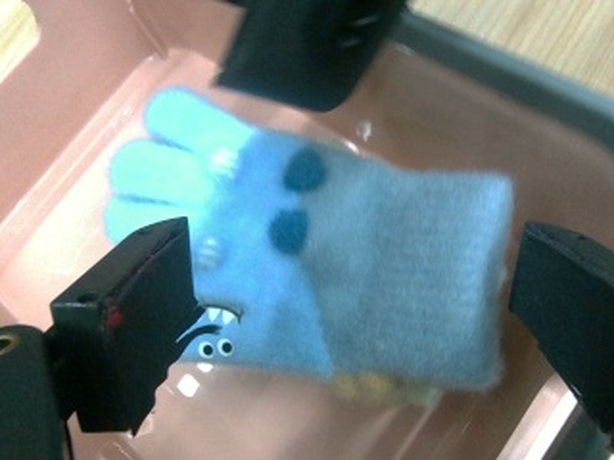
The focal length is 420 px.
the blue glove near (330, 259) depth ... 12.3 cm.
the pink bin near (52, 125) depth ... 22.8 cm.
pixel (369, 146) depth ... 20.4 cm.
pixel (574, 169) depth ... 11.8 cm.
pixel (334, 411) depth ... 17.1 cm.
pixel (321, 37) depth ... 6.9 cm.
